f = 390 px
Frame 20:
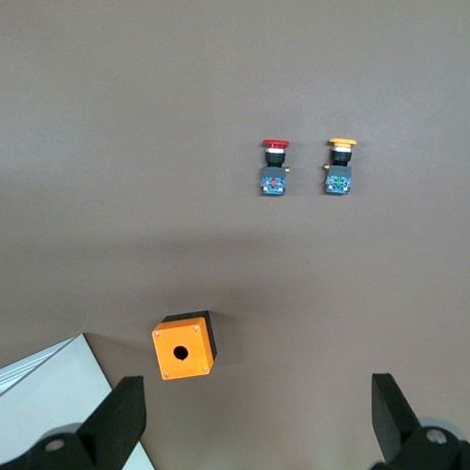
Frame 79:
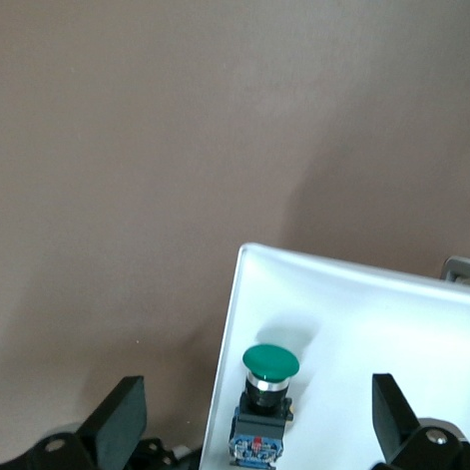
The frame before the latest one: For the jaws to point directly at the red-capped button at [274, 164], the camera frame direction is up.
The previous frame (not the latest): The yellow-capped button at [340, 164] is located 42.7 cm from the end effector's fingertips.
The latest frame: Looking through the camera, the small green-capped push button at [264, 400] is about 23.8 cm away.
